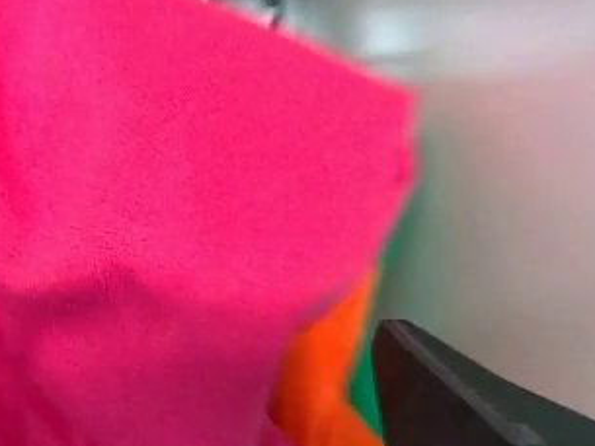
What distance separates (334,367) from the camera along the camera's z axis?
0.747 feet

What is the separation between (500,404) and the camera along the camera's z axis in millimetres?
103

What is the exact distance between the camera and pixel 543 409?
10.2cm

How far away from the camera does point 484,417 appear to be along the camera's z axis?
0.098 metres

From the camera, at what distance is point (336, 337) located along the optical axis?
8.93 inches

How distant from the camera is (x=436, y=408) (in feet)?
0.382
